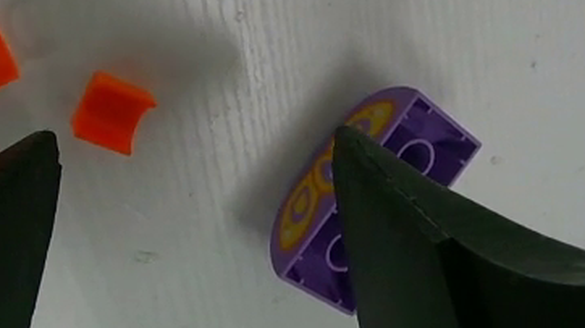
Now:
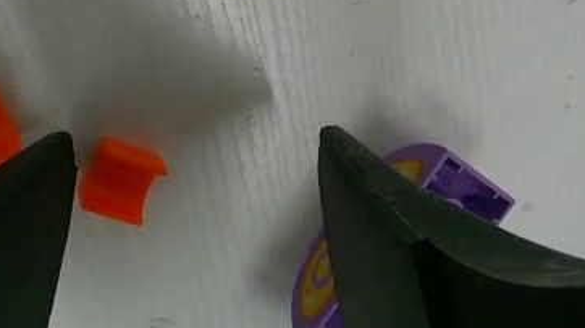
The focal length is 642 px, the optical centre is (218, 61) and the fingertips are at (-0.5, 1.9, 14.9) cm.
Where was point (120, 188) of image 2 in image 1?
[111, 118]
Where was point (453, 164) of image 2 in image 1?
[423, 104]
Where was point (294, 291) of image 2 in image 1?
[273, 227]
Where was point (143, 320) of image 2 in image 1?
[129, 253]
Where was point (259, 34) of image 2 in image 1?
out of view
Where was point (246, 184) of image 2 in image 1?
[230, 124]
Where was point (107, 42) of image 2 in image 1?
out of view
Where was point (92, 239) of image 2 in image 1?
[83, 172]
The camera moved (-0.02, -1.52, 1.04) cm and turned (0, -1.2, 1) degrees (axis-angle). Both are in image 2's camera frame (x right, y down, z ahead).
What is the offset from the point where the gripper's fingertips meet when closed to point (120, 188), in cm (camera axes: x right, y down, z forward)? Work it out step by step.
In image 1: (111, 118)
Lens distortion: small
Corrected for the turn = (111, 118) rotated by (0, 1.2, -1) degrees = (126, 120)
Shift in y = 120 - 188 = -68 px
Pixels from centre = 120 - 61 = 59 px
Depth = (focal length · move down - pixels from centre · move ahead) / shift = (642 · (-1.52) - 59 · 1.04) / (-68) = (-975.84 - 61.36) / (-68) = -1037.2 / (-68) = 15.3 cm
Right of the camera = (x - centre x) · depth / focal length = (120 - 218) · 15.3 / 642 = -2.3 cm
Down from the camera = (y - centre y) · depth / focal length = (188 - 61) · 15.3 / 642 = 3.0 cm
From the fingertips = (right, down, depth) - fingertips = (-2.3, 3.0, 15.3) - (-0.5, 1.9, 14.9) = (-1.8, 1.1, 0.4) cm
Would closing now pinch that exact spot? yes
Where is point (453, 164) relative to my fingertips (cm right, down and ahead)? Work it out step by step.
In image 1: (423, 104)
Lens distortion: small
Corrected for the turn = (423, 104) rotated by (0, 1.2, -1) degrees = (439, 101)
Shift in y = 101 - 164 = -63 px
Pixels from centre = 101 - 61 = 40 px
Depth = (focal length · move down - pixels from centre · move ahead) / shift = (642 · (-1.52) - 40 · 1.04) / (-63) = (-975.84 - 41.6) / (-63) = -1017.44 / (-63) = 16.1 cm
Right of the camera = (x - centre x) · depth / focal length = (453 - 218) · 16.1 / 642 = 5.9 cm
Down from the camera = (y - centre y) · depth / focal length = (164 - 61) · 16.1 / 642 = 2.6 cm
From the fingertips = (right, down, depth) - fingertips = (5.9, 2.6, 16.1) - (-0.5, 1.9, 14.9) = (6.4, 0.7, 1.2) cm
Would closing now pinch that exact spot? no
